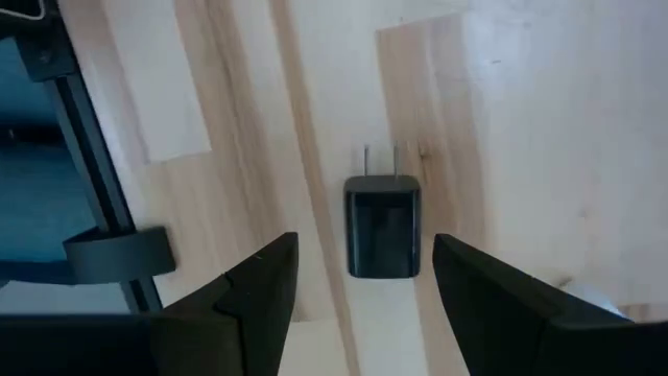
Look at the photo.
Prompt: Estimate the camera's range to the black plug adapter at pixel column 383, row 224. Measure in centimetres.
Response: Its depth is about 13.1 cm.

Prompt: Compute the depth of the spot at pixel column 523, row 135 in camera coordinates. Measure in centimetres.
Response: Approximately 15.0 cm.

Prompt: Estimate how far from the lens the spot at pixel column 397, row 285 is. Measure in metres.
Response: It's 0.173 m away.

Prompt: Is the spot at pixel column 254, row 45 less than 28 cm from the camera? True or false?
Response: True

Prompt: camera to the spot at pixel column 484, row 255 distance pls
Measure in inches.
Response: Its depth is about 3.4 in.

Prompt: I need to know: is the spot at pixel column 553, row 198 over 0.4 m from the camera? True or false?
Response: False

